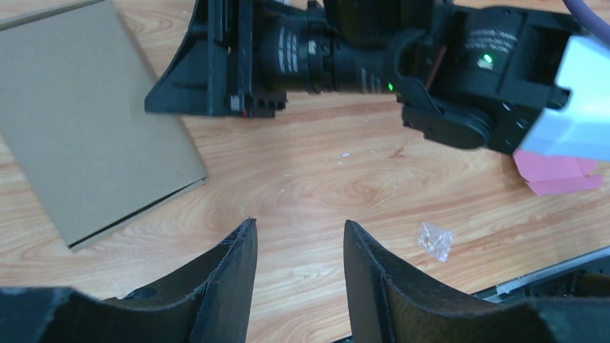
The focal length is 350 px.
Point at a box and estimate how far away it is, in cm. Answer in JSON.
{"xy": [59, 71], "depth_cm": 30.7}
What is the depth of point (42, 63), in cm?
30.3
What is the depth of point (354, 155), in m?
0.426
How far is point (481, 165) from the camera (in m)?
0.486
